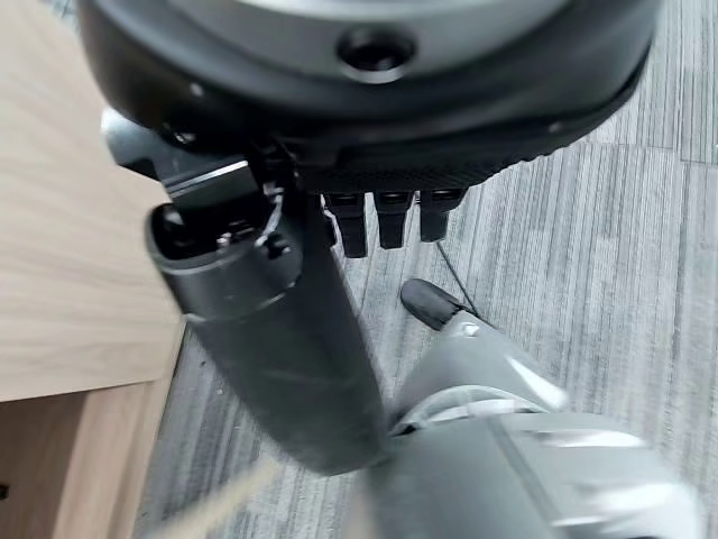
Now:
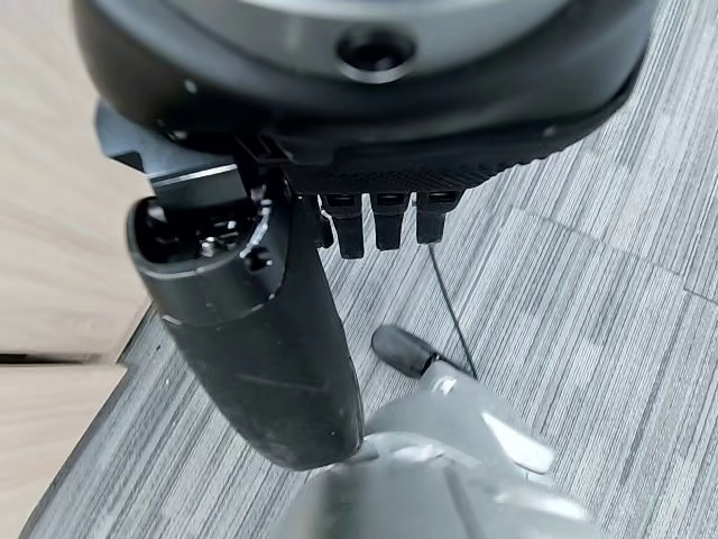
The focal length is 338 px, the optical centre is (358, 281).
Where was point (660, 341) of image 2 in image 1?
[672, 218]
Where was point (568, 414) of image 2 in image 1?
[603, 313]
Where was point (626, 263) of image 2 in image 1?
[617, 155]
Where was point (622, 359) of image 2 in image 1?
[640, 245]
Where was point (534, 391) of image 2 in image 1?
[564, 298]
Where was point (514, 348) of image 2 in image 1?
[532, 266]
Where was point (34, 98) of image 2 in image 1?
[33, 147]
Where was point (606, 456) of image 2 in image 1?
[652, 341]
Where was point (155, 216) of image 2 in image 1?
on the gripper
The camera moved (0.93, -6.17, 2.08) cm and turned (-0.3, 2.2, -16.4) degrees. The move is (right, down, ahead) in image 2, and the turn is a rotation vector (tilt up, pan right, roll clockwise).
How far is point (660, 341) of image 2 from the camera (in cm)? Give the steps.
Same point in image 1: (672, 218)
Lens distortion: small
Corrected for the turn = (672, 218) rotated by (0.3, -2.2, 16.4) degrees = (654, 305)
Parallax in y = 305 - 341 = -36 px
Pixels from centre = 305 - 281 = 24 px
Depth = (focal length * move down - pixels from centre * move ahead) / parallax = (338 * (-6.17) - 24 * 2.08) / (-36) = (-2085.46 - 49.92) / (-36) = -2135.38 / (-36) = 59.3 cm
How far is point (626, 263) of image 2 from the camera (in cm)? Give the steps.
Same point in image 1: (617, 155)
Lens distortion: small
Corrected for the turn = (617, 155) rotated by (0.3, -2.2, 16.4) degrees = (622, 231)
Parallax in y = 231 - 263 = -32 px
Pixels from centre = 231 - 281 = -50 px
Depth = (focal length * move down - pixels from centre * move ahead) / parallax = (338 * (-6.17) - (-50) * 2.08) / (-32) = (-2085.46 - (-104)) / (-32) = -1981.46 / (-32) = 61.9 cm
